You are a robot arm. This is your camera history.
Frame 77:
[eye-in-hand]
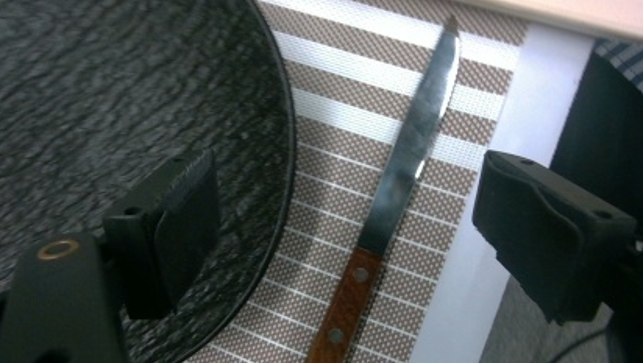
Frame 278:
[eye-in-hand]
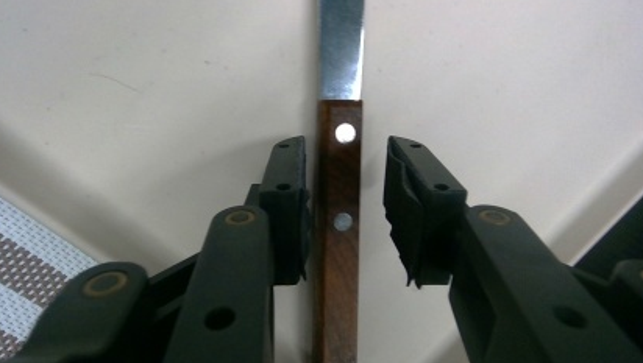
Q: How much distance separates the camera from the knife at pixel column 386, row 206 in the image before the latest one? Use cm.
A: 14.4 centimetres
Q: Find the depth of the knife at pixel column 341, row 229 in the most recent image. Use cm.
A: 9.5 centimetres
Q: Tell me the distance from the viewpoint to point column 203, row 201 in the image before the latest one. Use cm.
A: 9.4 centimetres
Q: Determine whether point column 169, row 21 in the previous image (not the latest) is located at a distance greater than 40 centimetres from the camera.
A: no
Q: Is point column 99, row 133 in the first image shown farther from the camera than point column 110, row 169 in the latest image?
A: yes
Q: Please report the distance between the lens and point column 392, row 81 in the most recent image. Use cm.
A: 11.1 centimetres
